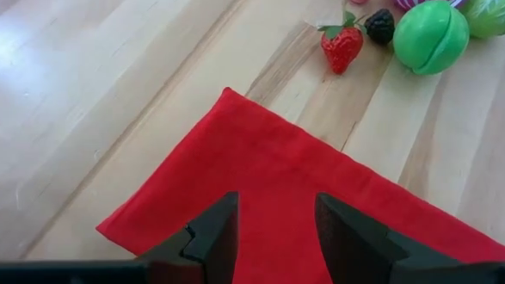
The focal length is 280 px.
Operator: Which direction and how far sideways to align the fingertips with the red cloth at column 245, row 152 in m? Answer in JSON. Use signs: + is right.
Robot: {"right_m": -0.016}
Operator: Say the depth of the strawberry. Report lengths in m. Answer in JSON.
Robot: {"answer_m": 0.221}
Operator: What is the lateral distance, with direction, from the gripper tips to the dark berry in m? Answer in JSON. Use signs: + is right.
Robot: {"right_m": 0.101}
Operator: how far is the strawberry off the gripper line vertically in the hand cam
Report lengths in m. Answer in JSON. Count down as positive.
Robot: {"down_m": -0.069}
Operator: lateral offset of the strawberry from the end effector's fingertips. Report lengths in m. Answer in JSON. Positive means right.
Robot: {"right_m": 0.061}
